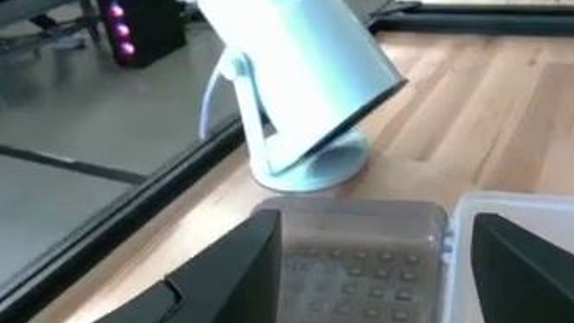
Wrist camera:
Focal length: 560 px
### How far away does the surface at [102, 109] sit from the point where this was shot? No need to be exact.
Roughly 336 cm from the viewpoint.

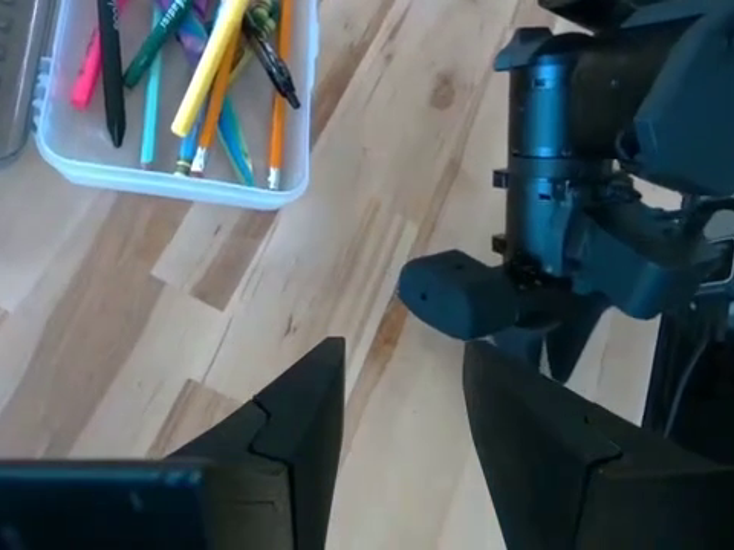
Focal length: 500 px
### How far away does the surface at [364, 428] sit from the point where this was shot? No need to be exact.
Roughly 29 cm from the viewpoint.

